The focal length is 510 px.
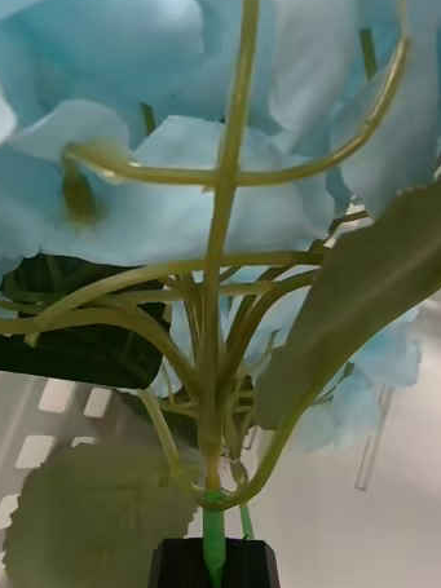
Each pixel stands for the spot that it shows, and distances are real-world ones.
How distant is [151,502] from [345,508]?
95 mm

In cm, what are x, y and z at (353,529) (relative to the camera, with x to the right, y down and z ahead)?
(6.5, 11.5, 24.5)

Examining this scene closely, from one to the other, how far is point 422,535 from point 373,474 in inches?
1.36

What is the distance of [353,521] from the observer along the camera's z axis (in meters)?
0.246

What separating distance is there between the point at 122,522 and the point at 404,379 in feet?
0.499

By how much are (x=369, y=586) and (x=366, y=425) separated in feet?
0.245

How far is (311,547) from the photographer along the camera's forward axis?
0.808 feet

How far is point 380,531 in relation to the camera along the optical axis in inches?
9.55

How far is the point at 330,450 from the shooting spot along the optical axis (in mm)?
256

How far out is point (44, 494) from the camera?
22.2cm

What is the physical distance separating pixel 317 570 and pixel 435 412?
97 millimetres

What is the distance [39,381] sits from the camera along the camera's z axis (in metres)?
0.208

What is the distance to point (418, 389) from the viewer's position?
0.842 ft

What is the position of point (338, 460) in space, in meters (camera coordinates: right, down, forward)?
(0.059, 0.084, 0.254)

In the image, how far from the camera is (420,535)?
0.239m

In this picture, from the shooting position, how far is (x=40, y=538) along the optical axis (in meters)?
0.219

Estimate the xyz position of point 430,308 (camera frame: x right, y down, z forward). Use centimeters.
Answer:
(11.0, 0.8, 26.6)
